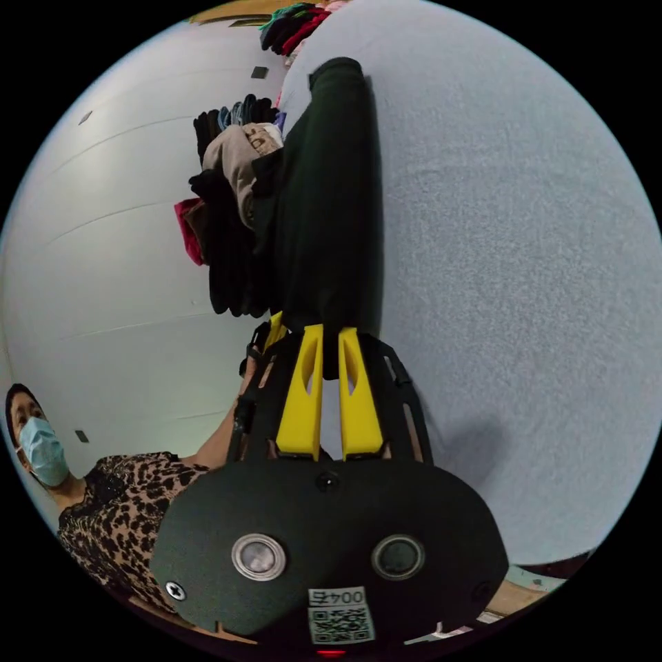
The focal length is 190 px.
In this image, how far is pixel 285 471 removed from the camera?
0.05 m

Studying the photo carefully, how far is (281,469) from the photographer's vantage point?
0.155ft
